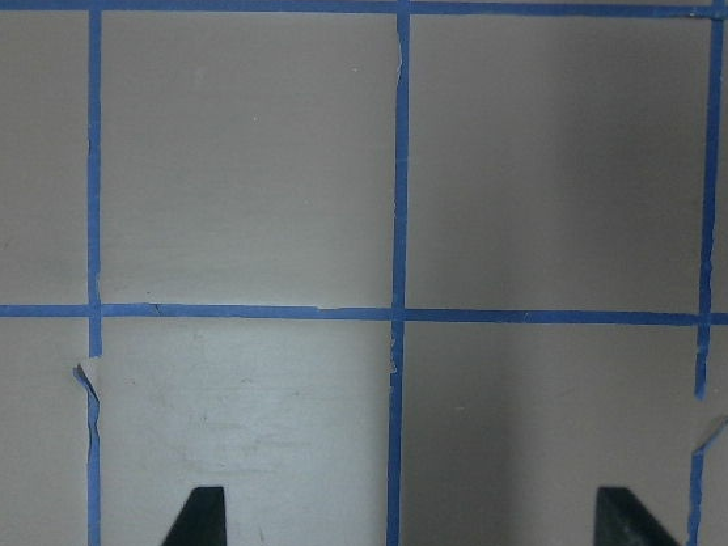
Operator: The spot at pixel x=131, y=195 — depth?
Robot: 47.5 centimeters
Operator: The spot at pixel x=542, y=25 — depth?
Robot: 46.9 centimeters
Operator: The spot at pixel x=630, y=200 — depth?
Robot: 47.4 centimeters
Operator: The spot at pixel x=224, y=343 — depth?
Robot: 47.9 centimeters
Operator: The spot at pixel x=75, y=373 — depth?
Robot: 48.0 centimeters
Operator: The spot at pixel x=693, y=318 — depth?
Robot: 47.8 centimeters
